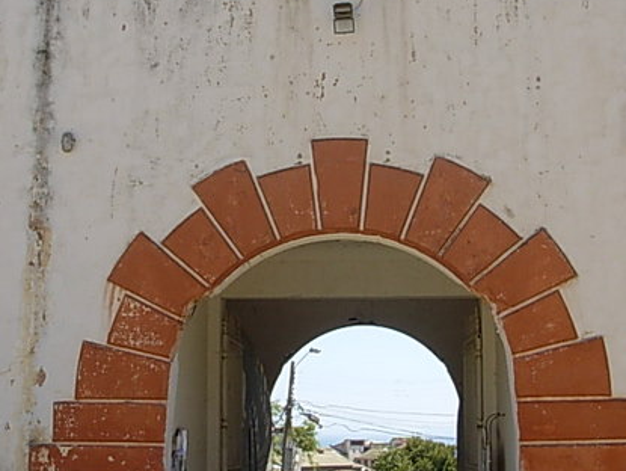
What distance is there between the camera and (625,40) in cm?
913

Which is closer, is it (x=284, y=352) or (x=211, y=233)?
(x=211, y=233)

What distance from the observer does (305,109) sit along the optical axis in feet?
30.2

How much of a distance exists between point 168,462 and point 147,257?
1473mm

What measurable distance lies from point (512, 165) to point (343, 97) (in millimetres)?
1304

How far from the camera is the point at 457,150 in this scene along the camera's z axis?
29.8ft

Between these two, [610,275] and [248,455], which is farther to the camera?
[248,455]

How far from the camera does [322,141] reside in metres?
9.16

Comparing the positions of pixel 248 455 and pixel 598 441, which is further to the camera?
pixel 248 455

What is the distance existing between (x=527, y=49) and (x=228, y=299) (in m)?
3.84

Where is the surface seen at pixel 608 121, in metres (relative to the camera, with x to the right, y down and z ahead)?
(2.11, -0.81, 9.07)

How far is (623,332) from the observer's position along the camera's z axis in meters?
8.92

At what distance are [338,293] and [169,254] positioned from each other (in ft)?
8.67

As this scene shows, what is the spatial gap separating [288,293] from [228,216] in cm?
248

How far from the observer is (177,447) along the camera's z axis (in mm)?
9568

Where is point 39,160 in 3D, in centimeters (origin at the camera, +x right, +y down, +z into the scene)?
(-200, -55, 941)

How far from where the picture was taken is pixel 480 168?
9070 mm

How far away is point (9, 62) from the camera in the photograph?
9.54 meters

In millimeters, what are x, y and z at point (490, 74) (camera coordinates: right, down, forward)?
(1281, -1156, 9153)

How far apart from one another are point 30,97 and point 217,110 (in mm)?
1419

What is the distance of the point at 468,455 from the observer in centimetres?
1301
